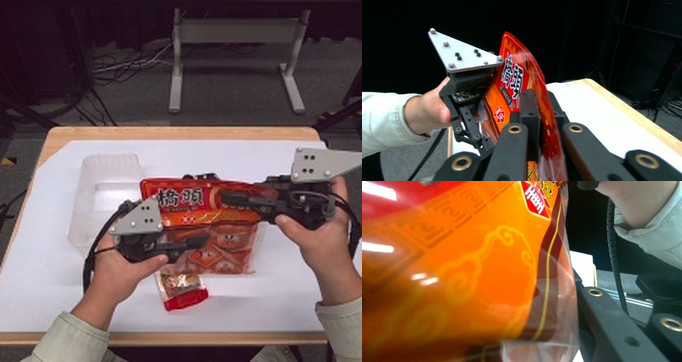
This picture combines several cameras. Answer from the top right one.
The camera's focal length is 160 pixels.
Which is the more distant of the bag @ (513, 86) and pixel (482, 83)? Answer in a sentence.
When the bag @ (513, 86) and pixel (482, 83) are compared by camera distance, the farther is pixel (482, 83).

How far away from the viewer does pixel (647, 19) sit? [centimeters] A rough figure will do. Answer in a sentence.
From where the picture was taken, pixel (647, 19) is about 130 centimeters away.

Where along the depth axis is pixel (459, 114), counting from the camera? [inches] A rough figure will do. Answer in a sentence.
In camera coordinates, pixel (459, 114) has a depth of 8 inches.

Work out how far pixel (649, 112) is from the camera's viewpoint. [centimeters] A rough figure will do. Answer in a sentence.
The distance between the lens and pixel (649, 112) is 151 centimeters.

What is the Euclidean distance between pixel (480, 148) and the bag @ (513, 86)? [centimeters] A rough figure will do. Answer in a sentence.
Pixel (480, 148) and the bag @ (513, 86) are 8 centimeters apart.

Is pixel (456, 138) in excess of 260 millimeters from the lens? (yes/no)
no

